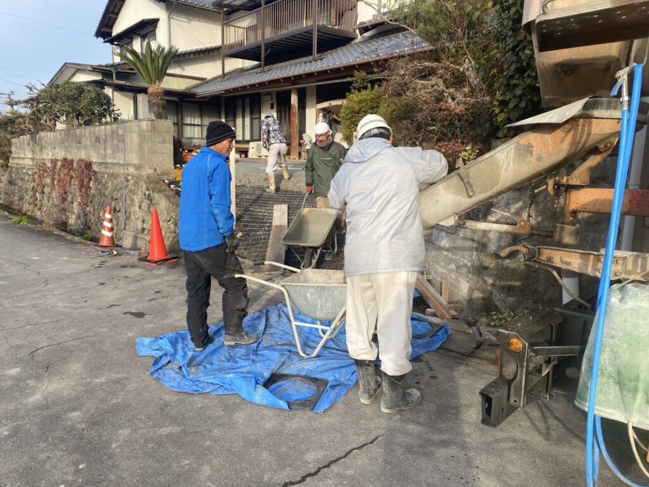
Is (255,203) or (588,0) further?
(255,203)

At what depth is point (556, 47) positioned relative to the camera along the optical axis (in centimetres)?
238

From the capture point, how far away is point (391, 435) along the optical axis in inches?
115

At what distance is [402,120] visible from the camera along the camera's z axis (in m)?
7.33

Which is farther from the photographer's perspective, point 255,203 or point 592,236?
point 255,203

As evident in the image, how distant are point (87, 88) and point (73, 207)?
528cm

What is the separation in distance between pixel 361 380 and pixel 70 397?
213 centimetres

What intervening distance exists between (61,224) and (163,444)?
12248 mm

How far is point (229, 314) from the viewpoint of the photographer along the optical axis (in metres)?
4.32

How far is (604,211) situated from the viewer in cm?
267

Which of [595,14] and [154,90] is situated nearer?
[595,14]

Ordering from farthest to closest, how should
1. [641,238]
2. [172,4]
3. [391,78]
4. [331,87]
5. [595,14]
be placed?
[172,4], [331,87], [391,78], [641,238], [595,14]

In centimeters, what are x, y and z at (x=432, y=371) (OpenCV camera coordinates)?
(88, 104, 381)

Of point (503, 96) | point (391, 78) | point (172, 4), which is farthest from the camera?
point (172, 4)

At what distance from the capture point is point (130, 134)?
9742 millimetres

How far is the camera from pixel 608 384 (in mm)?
2129

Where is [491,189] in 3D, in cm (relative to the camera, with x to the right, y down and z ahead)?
(107, -35, 300)

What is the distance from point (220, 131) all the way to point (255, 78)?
1499cm

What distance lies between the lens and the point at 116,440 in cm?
289

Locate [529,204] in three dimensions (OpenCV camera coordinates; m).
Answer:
(2.07, -0.39, 4.73)

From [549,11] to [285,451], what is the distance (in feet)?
8.77

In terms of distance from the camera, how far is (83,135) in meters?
12.3

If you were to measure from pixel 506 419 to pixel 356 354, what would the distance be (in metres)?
1.05
